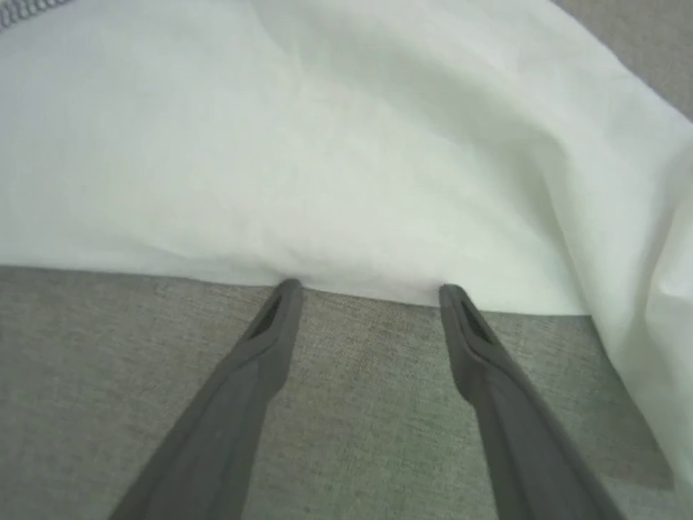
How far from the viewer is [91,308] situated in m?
0.11

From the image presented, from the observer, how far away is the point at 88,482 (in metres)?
0.10

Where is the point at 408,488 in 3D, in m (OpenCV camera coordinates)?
(0.021, 0.076, 0.117)

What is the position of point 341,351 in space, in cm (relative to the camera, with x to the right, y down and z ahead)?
(-0.2, 3.1, 12.0)

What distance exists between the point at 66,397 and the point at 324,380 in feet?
0.26

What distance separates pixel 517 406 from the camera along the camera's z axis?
0.07 m

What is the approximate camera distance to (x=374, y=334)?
0.12 meters

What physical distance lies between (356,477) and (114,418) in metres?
0.08

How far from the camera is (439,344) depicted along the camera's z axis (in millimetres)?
123

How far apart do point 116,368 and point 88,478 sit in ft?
0.11

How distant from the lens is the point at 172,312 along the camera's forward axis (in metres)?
0.11

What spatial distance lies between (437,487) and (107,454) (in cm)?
10.4

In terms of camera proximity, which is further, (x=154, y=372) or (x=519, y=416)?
(x=154, y=372)

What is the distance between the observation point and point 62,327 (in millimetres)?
108

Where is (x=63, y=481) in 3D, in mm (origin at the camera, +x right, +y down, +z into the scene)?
(-85, 66, 104)

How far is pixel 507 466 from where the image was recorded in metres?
0.06

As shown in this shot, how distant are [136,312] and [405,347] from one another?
0.287 feet

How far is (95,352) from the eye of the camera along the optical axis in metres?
0.11

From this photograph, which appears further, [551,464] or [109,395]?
[109,395]
